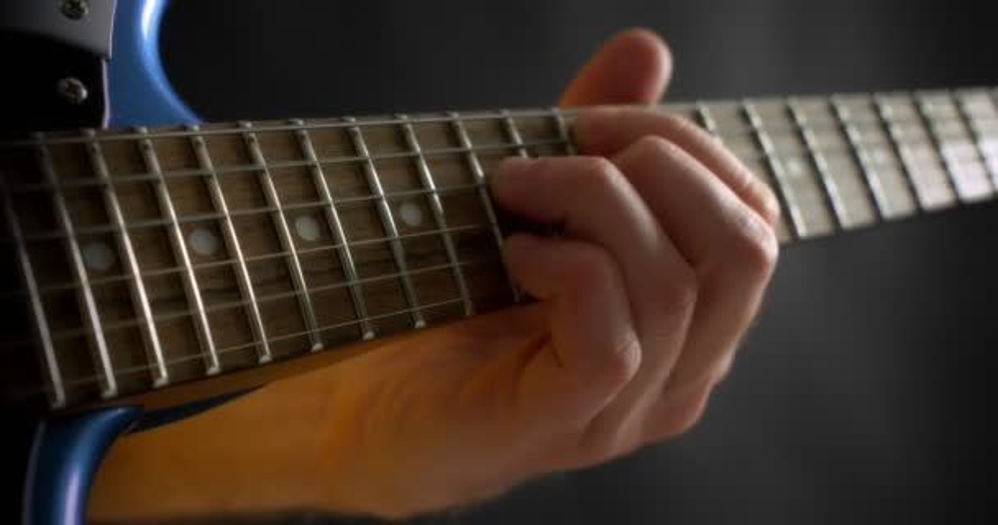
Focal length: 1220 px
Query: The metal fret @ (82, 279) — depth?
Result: Looking through the camera, the metal fret @ (82, 279) is about 24.5 centimeters away.
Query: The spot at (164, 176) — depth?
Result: Looking through the camera, the spot at (164, 176) is about 26.4 centimeters away.
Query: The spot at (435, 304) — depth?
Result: Looking through the camera, the spot at (435, 304) is about 29.5 centimeters away.
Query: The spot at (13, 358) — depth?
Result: Looking through the camera, the spot at (13, 358) is about 23.6 centimeters away.
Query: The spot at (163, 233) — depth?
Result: Looking through the camera, the spot at (163, 233) is about 26.0 centimeters away.
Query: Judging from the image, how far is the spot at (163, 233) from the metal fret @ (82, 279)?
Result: Taking depth into account, the spot at (163, 233) and the metal fret @ (82, 279) are 2.1 centimeters apart.
